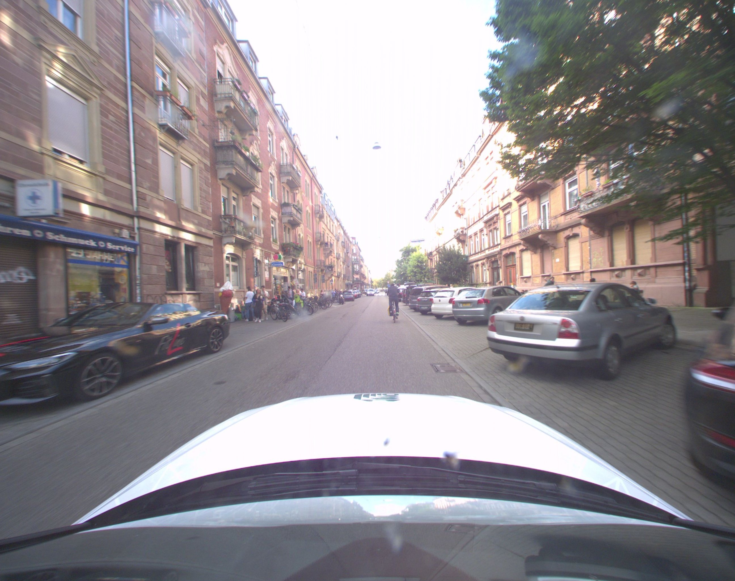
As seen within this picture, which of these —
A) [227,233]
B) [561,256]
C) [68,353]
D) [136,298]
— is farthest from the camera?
[561,256]

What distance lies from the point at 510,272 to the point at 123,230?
2691 centimetres

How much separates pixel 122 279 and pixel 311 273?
23976 millimetres

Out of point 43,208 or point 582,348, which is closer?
point 582,348

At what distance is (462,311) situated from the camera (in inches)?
407

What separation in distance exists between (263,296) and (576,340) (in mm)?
12880

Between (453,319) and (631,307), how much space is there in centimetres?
762

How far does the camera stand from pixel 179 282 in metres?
11.2

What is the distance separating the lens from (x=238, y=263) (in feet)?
54.0

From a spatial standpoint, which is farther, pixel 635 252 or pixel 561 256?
pixel 561 256

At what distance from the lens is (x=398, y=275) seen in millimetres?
66941

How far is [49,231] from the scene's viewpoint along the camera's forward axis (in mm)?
6747

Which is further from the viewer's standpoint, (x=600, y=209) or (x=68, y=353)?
(x=600, y=209)

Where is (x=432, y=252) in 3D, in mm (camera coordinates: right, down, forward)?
(13027, -7872, 59502)

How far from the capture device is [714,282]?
32.3ft

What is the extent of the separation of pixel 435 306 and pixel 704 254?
32.2 feet

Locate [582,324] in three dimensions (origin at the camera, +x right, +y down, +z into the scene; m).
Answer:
(3.05, 0.50, 3.99)

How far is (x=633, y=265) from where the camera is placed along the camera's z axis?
494 inches

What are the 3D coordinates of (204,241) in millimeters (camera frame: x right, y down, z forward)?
(-7785, -2148, 12758)

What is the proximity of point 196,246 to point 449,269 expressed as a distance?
93.6 feet

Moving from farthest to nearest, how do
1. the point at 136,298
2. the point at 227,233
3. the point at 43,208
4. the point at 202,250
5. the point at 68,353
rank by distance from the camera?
1. the point at 227,233
2. the point at 202,250
3. the point at 136,298
4. the point at 43,208
5. the point at 68,353

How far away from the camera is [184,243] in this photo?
1142cm

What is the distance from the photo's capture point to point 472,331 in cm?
890
